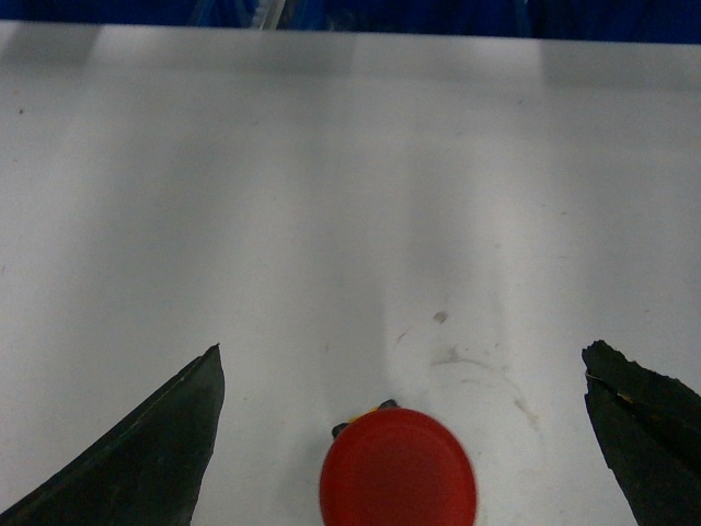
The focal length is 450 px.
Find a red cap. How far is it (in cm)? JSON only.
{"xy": [399, 469], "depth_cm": 10.6}
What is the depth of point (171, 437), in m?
0.079
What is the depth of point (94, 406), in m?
0.181
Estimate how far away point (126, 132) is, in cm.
23.3
